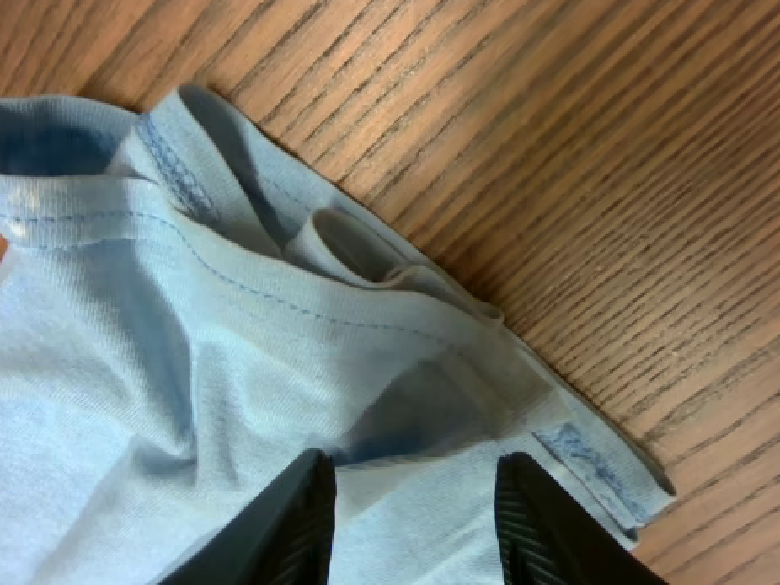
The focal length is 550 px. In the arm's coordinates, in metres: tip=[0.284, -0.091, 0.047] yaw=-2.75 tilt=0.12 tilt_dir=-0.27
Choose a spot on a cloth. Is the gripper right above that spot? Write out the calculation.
Cloth: at (218, 326)
Spot straight below the gripper: (429, 363)
Error right in the image ≈ -0.053 m
Error up in the image ≈ 0.009 m
Image right, in the arm's axes = (cos(yaw), sin(yaw)) = (cos(-2.75), sin(-2.75)) = (-0.924, -0.382)
Image up, in the arm's axes = (-sin(yaw), cos(yaw)) = (0.382, -0.924)
Move = error right × image right + error up × image up = -0.053 × (-0.924, -0.382) + 0.009 × (0.382, -0.924) = (0.052, 0.012) m
Goal = tip + move = (0.284, -0.091) + (0.052, 0.012) = (0.336, -0.079) m
Distance to move = √(0.052² + 0.012²) = 0.053 m
Lined up (within 0.02 m)? 0.053 ≥ 0.02, so no
